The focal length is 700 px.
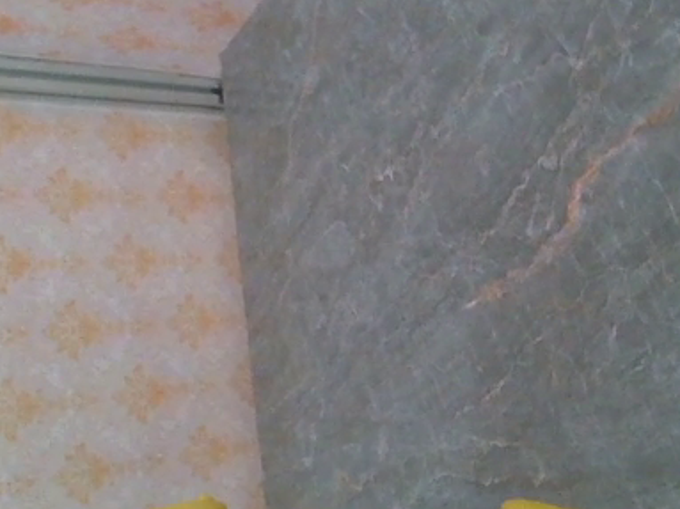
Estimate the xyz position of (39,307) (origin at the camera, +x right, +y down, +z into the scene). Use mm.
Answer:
(-300, 54, 704)

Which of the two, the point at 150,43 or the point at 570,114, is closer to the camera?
the point at 570,114

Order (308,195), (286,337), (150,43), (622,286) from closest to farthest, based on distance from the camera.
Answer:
(622,286) → (308,195) → (286,337) → (150,43)

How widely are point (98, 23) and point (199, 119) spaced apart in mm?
176

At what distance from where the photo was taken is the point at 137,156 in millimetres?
780

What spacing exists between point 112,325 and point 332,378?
0.966 ft

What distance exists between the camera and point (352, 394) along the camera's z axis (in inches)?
20.73

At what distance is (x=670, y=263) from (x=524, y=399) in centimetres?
11.5

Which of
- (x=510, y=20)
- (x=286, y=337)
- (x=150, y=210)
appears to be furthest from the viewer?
(x=150, y=210)

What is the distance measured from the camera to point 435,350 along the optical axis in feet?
1.417

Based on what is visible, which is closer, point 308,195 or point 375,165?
point 375,165

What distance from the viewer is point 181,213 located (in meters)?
0.792

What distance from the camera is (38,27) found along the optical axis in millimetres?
668

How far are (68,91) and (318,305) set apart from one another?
0.380 m

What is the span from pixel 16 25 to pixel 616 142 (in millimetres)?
578

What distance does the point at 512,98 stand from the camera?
36.6cm

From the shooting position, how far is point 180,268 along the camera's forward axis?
778 millimetres

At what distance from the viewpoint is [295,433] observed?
618mm

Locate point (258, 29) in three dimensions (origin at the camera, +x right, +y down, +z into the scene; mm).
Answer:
(-76, -212, 662)

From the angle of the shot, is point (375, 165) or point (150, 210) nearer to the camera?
point (375, 165)

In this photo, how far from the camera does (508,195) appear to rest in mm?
369

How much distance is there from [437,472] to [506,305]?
129 mm

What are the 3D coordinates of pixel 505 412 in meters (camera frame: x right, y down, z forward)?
(0.091, 0.087, 0.376)
